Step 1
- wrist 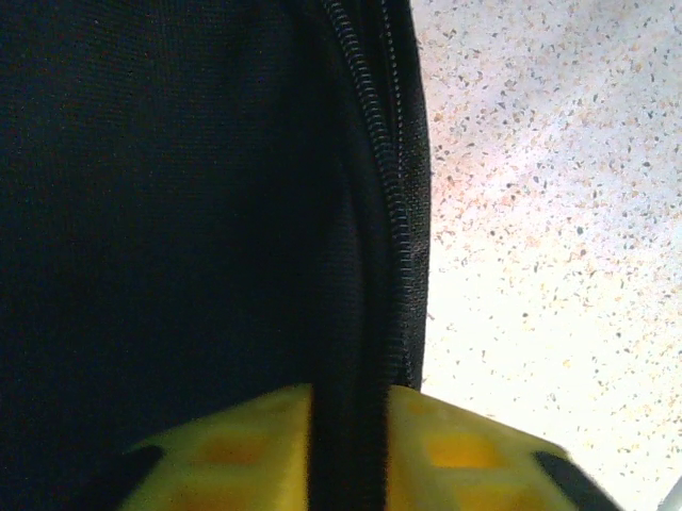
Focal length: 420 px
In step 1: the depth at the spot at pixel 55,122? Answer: The camera is 4.6 in from the spot at pixel 55,122.
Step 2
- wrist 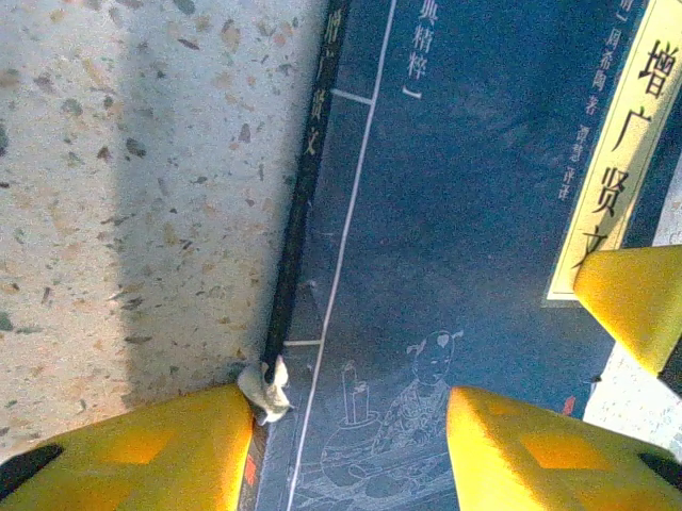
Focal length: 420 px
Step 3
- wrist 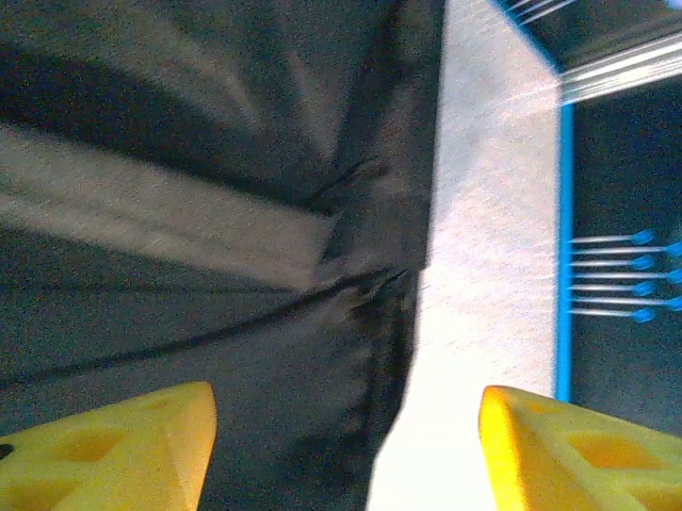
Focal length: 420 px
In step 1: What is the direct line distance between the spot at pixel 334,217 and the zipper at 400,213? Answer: That's roughly 0.9 in.
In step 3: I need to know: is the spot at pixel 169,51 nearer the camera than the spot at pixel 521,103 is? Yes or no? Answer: yes
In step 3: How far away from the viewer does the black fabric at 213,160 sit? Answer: 6.0 in or so.
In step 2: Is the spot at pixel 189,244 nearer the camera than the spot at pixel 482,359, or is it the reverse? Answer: The spot at pixel 189,244 is nearer the lens.
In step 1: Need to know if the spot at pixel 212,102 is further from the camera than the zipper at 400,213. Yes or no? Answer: yes
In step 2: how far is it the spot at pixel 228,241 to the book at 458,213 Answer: The distance is about 2.2 in.
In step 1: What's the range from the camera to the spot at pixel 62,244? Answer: The camera is 4.7 in from the spot at pixel 62,244.
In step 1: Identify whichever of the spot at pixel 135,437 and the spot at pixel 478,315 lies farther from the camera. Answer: The spot at pixel 478,315 is the more distant one.
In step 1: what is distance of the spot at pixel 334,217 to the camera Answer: It's about 4.8 in away.
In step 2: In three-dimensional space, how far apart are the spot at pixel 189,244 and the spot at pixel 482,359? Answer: I'd say 3.5 in.
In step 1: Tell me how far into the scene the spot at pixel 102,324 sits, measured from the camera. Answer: 4.9 in.
